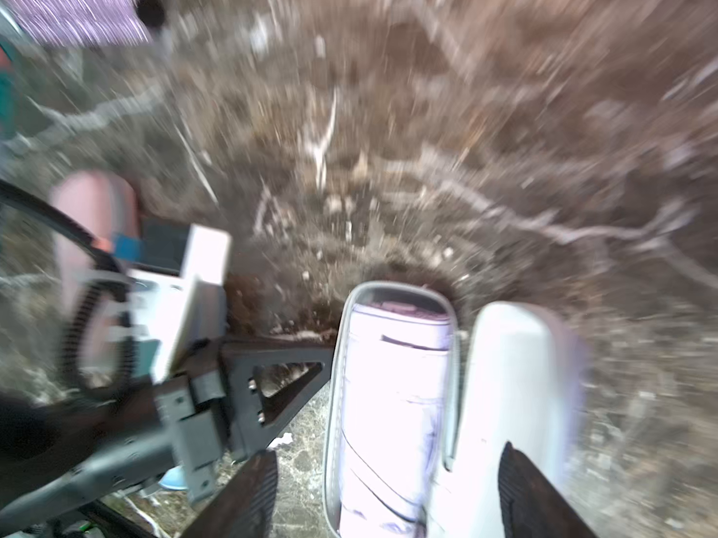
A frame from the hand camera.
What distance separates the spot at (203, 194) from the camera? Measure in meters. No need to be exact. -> Approximately 0.33 m.
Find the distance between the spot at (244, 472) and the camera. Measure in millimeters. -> It's roughly 82 mm from the lens.
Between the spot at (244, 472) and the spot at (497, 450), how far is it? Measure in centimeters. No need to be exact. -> roughly 16 cm
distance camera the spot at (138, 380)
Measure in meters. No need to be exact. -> It's roughly 0.21 m from the lens.
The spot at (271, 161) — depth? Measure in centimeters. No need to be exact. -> About 30 cm.
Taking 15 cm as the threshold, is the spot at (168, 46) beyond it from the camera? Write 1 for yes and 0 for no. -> 1
